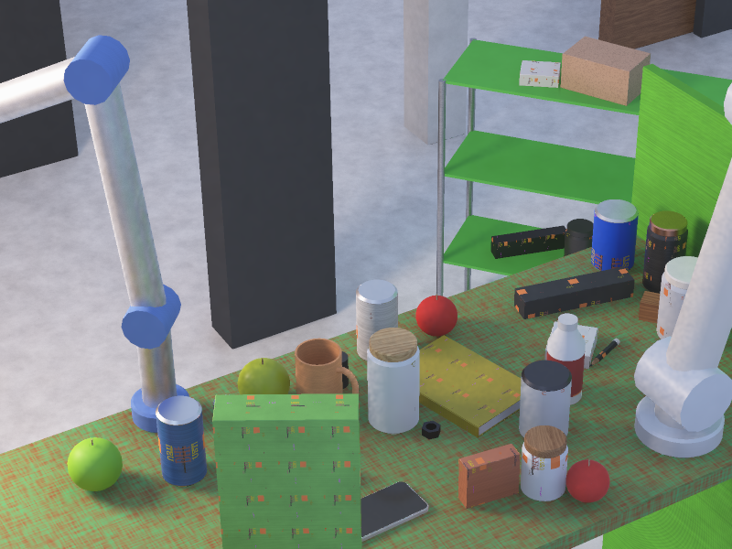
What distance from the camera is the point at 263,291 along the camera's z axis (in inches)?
167.79

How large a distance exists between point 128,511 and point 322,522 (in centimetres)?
34.7

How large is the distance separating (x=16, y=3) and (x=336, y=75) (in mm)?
1177

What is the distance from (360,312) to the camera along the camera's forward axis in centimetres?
267.6

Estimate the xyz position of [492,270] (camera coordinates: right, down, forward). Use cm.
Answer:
(30.7, -1.0, 413.4)

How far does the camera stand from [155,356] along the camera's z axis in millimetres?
2521

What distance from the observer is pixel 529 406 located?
8.243 feet

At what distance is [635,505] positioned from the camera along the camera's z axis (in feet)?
7.977

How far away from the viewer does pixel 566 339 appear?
101.10 inches

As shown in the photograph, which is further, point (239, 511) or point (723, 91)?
point (723, 91)

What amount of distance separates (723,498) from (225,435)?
47.78 inches

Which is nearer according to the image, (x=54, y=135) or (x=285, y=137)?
(x=285, y=137)

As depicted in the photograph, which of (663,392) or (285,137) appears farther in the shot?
(285,137)

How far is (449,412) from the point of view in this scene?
8.489 feet

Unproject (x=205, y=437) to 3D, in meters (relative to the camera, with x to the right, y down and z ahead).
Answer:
(-0.242, 0.246, 2.571)

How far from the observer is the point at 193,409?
243.2 centimetres

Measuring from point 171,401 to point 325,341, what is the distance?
0.283 metres
